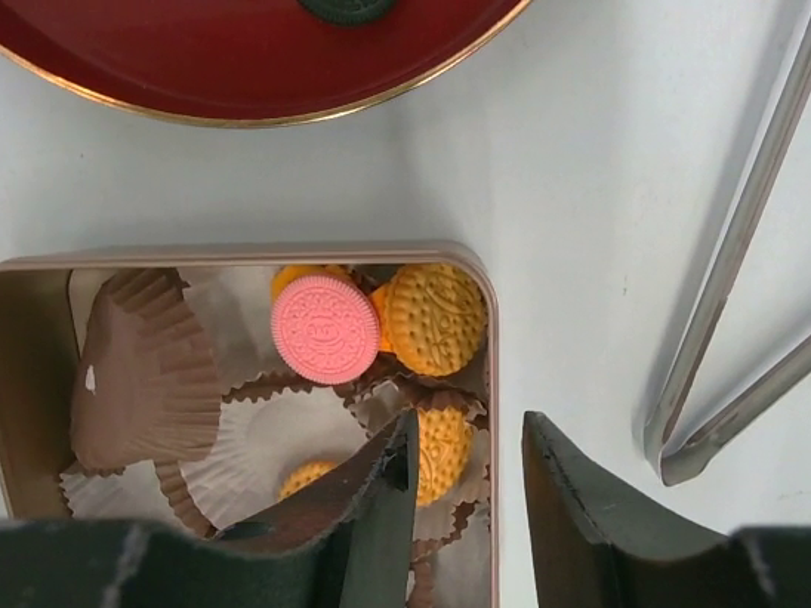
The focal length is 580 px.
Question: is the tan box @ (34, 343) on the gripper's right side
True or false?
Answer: false

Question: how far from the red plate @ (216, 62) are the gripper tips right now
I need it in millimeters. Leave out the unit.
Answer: 183

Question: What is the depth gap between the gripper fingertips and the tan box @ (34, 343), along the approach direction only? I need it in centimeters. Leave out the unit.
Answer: 6.6

